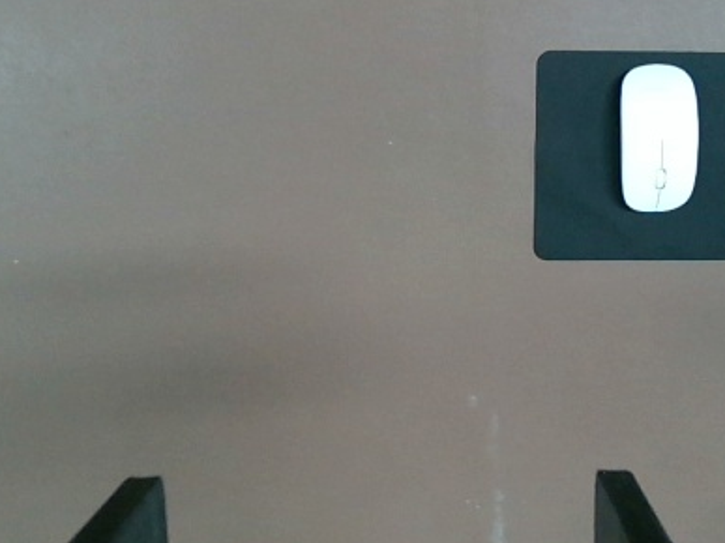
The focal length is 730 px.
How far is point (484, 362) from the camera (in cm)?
58.9
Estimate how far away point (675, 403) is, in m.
0.599
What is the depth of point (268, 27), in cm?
54.5
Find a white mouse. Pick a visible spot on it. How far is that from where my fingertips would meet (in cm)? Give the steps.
Where the fingertips would meet: pixel (383, 486), depth ≈ 16.4 cm
White mouse: pixel (658, 100), depth ≈ 55.5 cm
Ahead = object depth − fingertip depth = 55.5 − 16.4 = 39.1 cm
Right of the fingertips ≈ 18.6 cm
Down from the fingertips ≈ -14.8 cm
Straight-line distance = √(ahead² + right² + down²) = √(39.1² + 18.6² + (-14.8)²) = 45.8 cm
